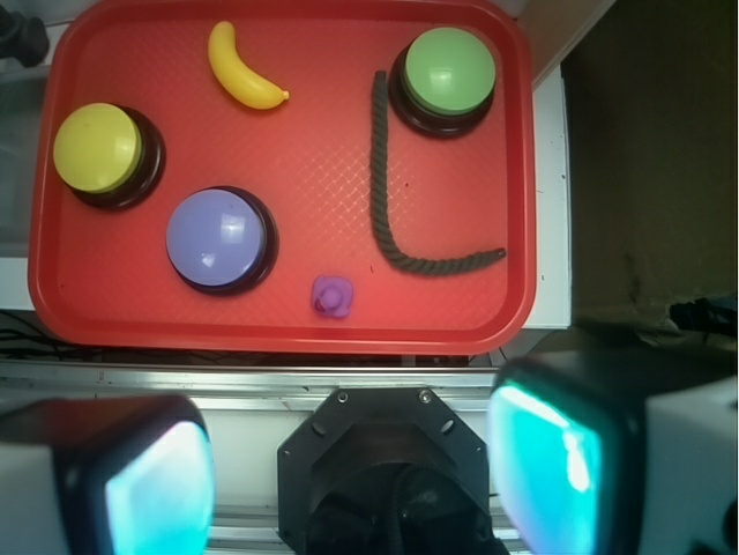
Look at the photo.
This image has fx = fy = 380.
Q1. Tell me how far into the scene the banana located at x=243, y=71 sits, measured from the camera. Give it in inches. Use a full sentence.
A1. The z-distance from the camera to the banana located at x=243, y=71 is 11.2 in.

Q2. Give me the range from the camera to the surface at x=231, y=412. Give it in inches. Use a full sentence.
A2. In this image, the depth of the surface at x=231, y=412 is roughly 11.2 in.

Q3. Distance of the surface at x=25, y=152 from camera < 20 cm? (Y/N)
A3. N

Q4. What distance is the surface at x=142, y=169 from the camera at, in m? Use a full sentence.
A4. In this image, the depth of the surface at x=142, y=169 is roughly 0.281 m.

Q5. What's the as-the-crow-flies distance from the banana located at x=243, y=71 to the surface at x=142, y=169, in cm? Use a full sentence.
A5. Measured in 3D, the distance from the banana located at x=243, y=71 to the surface at x=142, y=169 is 10.7 cm.

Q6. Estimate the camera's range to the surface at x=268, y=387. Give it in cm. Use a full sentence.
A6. The distance from the camera to the surface at x=268, y=387 is 28.3 cm.

